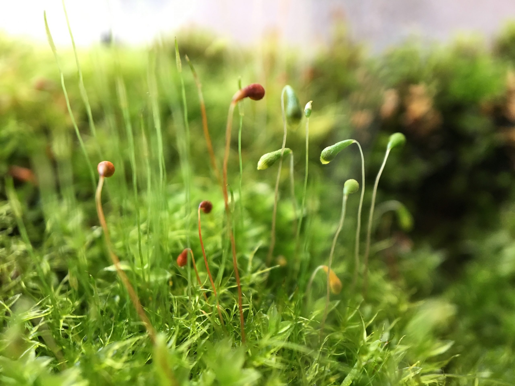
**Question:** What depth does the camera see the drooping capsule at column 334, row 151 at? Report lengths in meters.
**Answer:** 0.030

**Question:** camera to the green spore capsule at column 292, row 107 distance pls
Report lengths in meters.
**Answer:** 0.028

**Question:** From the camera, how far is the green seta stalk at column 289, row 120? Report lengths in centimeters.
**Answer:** 2.9

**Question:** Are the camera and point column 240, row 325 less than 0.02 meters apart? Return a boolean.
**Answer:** False

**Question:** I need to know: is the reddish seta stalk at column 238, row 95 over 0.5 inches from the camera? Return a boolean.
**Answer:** True

